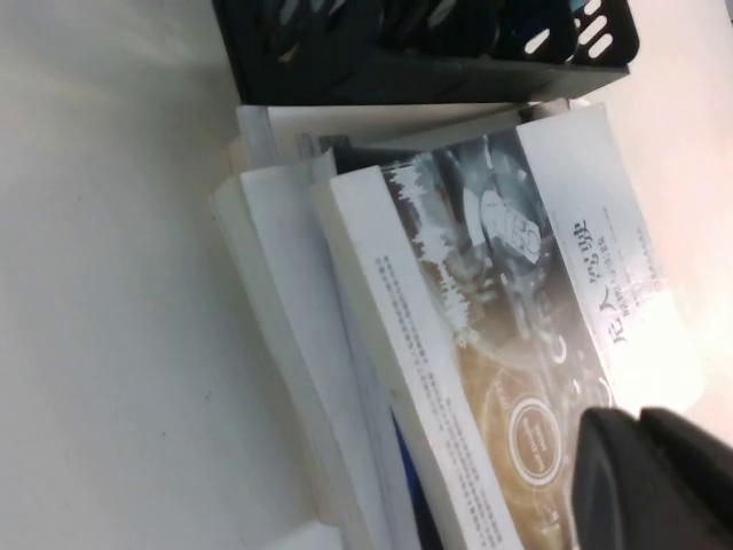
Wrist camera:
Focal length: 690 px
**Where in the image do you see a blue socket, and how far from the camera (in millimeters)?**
I don't see a blue socket.

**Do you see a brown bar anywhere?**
No.

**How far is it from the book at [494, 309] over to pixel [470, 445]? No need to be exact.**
66 mm.

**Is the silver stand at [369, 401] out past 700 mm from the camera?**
No silver stand in view, so I can't say.

